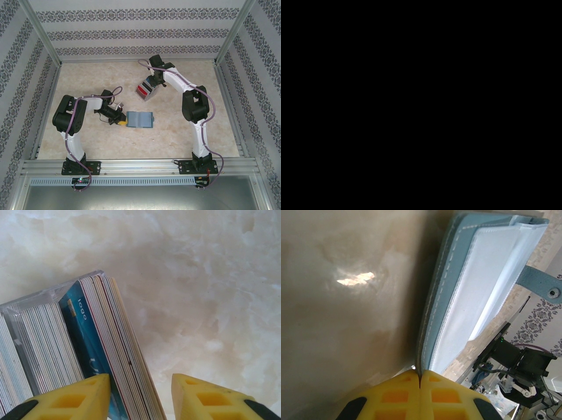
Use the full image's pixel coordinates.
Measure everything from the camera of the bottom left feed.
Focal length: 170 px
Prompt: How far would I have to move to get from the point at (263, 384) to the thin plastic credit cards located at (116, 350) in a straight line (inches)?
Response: 7.2

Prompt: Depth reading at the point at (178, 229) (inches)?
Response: 6.7

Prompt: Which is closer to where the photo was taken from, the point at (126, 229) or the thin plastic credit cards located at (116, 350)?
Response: thin plastic credit cards located at (116, 350)

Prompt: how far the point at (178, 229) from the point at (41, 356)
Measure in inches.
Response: 6.3

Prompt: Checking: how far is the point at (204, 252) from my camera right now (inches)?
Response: 6.8

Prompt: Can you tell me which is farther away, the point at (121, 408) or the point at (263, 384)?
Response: point at (263, 384)

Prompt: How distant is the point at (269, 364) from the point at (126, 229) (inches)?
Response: 8.1

